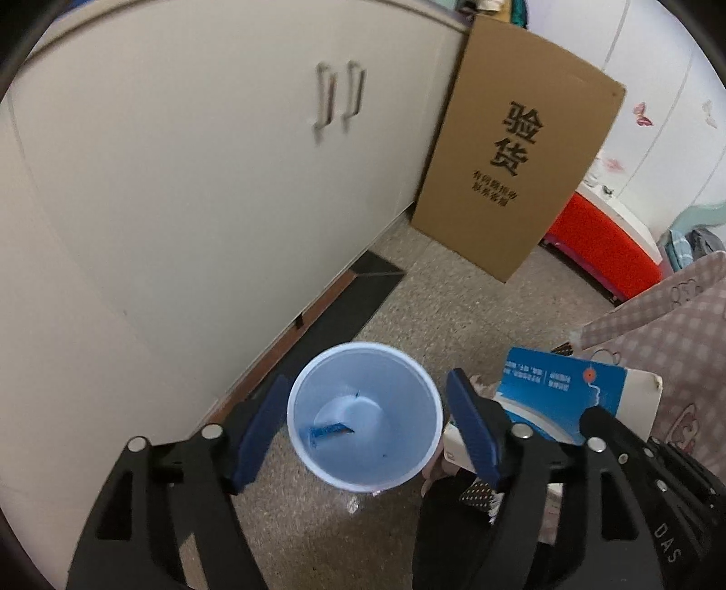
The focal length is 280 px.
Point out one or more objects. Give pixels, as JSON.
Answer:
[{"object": "blue bin", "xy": [363, 415]}]

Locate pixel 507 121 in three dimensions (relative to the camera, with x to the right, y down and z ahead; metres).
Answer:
(0.393, -0.499, 0.575)

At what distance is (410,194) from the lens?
0.93m

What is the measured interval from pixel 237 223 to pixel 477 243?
83.1cm

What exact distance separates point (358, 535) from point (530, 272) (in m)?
1.12

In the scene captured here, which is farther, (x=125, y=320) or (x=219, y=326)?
(x=219, y=326)

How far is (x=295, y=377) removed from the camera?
27.03 inches

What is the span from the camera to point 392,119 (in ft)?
1.66

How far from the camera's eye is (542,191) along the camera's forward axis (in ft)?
2.17

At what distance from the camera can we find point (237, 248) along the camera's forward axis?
36.6 cm

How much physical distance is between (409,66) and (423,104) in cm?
17.4

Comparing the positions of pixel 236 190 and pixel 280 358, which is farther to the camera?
pixel 280 358

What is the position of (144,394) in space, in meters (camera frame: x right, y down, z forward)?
(-0.339, 0.141, 0.311)

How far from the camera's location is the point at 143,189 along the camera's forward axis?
0.605ft

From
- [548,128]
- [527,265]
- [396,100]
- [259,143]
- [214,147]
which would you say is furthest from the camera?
[527,265]

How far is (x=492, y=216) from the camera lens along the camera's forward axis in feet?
2.70

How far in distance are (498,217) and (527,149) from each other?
0.26 metres

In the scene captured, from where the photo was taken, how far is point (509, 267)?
91.7cm
